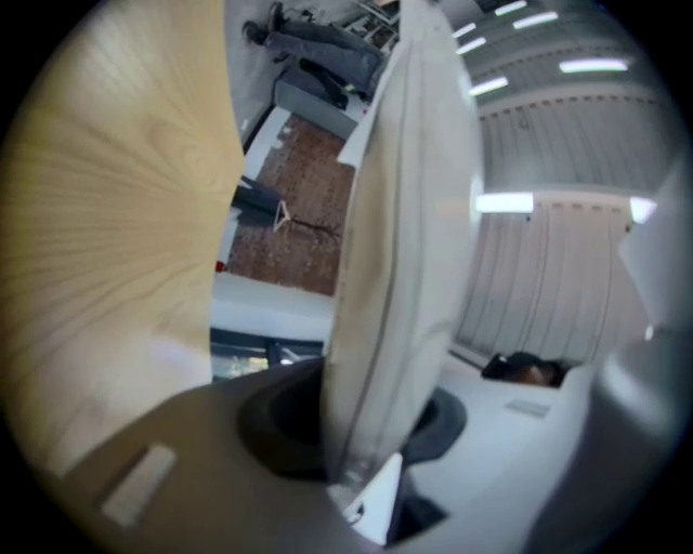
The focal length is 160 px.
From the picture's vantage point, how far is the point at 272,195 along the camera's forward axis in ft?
5.783

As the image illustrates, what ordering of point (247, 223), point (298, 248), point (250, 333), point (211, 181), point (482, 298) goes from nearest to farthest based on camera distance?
point (211, 181)
point (250, 333)
point (482, 298)
point (247, 223)
point (298, 248)

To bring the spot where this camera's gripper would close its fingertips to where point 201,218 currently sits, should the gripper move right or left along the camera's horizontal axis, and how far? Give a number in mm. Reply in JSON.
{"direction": "left", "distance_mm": 223}

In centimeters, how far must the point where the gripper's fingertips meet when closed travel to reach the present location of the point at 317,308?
173.4

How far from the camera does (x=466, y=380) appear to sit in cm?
122.4

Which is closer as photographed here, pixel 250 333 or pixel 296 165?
pixel 250 333

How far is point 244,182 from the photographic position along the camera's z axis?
159.1 centimetres

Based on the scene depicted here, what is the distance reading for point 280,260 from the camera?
224.6 centimetres

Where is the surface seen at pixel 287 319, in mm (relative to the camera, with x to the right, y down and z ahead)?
(-527, 366, 1347)

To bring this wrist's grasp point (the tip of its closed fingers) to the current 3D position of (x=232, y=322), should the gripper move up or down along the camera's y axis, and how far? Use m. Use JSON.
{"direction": "down", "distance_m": 0.309}

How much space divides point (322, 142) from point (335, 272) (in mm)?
2145

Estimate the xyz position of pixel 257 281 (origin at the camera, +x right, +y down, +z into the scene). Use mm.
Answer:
(-1240, 53, 2054)

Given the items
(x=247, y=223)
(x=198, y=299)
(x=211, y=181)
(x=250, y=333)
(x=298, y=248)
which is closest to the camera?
(x=211, y=181)

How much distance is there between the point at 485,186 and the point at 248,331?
3.121 meters

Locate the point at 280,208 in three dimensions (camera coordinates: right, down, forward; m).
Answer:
(-0.831, -0.870, 1.846)

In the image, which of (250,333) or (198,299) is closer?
(198,299)

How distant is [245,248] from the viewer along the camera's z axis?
1974 millimetres

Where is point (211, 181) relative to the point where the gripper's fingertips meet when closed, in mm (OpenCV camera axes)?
(-203, -192, 61)

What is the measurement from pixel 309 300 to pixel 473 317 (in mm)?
1980

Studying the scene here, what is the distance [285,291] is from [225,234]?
1.116m

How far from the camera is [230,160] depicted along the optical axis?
7.93 inches

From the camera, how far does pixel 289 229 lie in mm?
2211

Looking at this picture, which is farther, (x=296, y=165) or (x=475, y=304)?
(x=296, y=165)

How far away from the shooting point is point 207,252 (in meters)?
0.244

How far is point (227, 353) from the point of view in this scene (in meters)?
1.098

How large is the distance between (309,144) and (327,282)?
224.2 cm

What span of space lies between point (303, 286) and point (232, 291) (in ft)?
4.019
